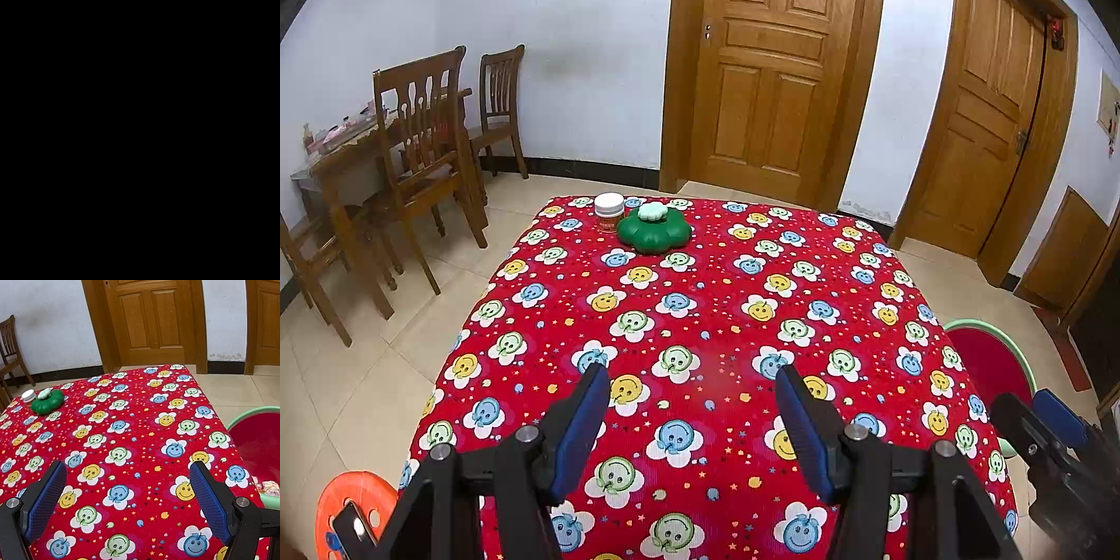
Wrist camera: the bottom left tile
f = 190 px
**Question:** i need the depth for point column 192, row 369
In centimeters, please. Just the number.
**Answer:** 169.0

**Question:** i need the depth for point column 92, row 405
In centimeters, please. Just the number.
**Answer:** 41.9

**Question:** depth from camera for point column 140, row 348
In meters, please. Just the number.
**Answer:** 1.803

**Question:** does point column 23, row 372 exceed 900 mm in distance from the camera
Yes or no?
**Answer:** yes

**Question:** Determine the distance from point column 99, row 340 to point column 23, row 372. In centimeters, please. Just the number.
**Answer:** 114.0

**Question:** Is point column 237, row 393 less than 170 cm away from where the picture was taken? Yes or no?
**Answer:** yes

